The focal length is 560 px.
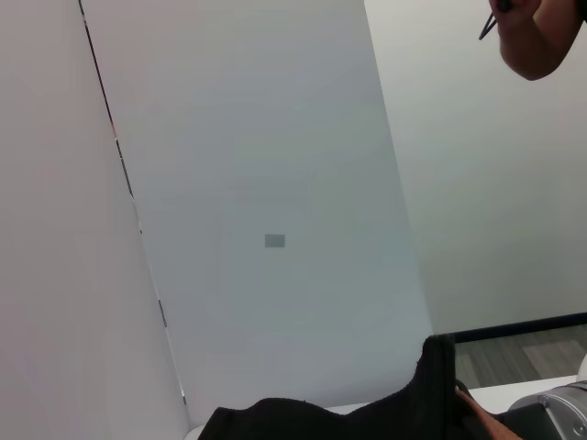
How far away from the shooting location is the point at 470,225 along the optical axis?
8.017ft

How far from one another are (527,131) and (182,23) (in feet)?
6.231

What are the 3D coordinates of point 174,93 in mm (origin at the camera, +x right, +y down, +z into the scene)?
(-172, -198, 856)

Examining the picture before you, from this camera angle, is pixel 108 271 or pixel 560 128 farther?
pixel 560 128

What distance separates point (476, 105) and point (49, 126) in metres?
2.003

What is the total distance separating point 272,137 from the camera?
2.775 ft

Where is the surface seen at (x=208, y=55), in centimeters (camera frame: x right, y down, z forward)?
(-11.8, -25.1, 84.2)

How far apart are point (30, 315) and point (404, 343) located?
0.532 metres

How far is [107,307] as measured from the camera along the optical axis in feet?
2.472

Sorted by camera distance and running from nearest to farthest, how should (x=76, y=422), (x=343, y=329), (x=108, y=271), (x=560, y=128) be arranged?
(x=76, y=422)
(x=108, y=271)
(x=343, y=329)
(x=560, y=128)

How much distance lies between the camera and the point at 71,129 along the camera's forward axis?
2.495 ft

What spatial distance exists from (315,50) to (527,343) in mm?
2228

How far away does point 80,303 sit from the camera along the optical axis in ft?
2.272

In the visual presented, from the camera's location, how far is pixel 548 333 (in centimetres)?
265.3

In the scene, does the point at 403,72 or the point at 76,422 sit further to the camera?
the point at 403,72

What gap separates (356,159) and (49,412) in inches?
20.52

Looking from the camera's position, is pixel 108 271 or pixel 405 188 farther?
pixel 405 188

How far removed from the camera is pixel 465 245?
2462 mm

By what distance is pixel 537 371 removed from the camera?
235.1 centimetres

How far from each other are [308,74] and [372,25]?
1.657 metres

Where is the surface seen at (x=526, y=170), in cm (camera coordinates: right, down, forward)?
(100.4, -22.2, 237.5)

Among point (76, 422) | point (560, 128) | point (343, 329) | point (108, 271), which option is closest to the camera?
point (76, 422)

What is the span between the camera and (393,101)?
2.384 m
